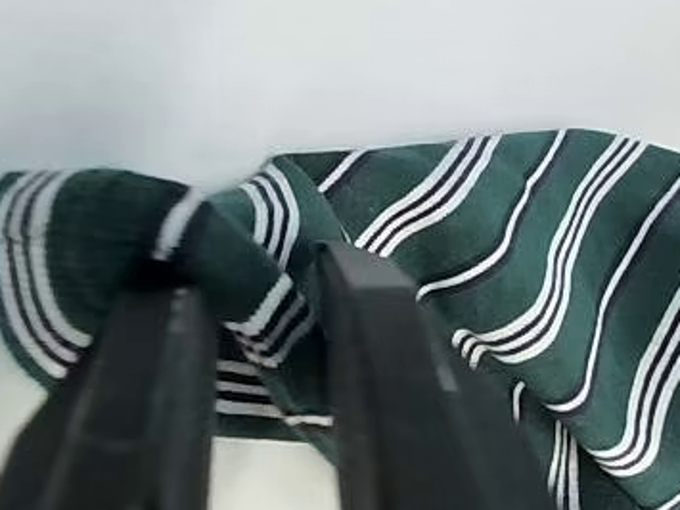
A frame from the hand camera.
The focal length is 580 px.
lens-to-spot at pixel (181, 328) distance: 7 cm
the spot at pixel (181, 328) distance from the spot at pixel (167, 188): 2 cm
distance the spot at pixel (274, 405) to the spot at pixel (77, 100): 7 cm
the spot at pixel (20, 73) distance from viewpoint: 9 cm
